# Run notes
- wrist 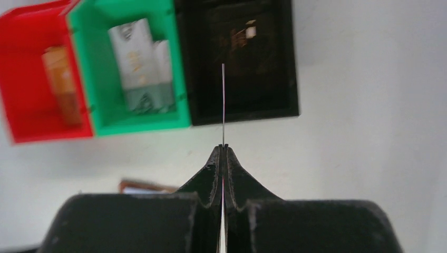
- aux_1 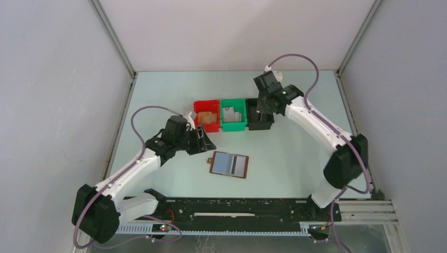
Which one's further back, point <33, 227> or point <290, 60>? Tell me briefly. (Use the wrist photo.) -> I'd go with point <33, 227>.
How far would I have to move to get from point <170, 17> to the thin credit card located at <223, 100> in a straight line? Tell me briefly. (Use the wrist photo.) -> 11.3 cm or so.
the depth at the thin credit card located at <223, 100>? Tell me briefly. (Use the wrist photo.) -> Looks like 29.3 cm.
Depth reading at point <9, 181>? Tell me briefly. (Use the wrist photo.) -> Close to 40.1 cm.
